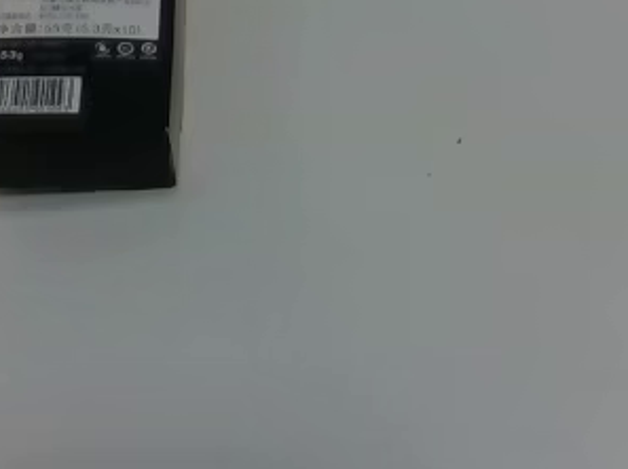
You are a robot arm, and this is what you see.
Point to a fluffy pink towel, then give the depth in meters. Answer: Fluffy pink towel not found
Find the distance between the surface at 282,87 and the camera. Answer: About 0.481 m
